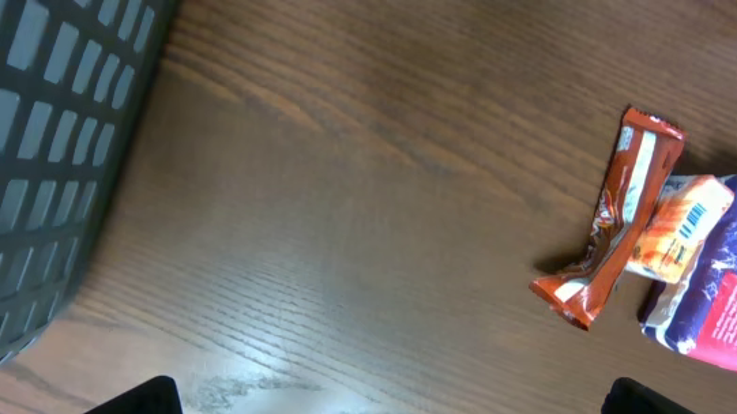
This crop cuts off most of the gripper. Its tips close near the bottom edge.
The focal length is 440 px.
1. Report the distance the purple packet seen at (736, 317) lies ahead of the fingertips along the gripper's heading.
176 millimeters
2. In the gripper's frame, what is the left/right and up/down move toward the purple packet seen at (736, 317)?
236 millimeters right and 103 millimeters down
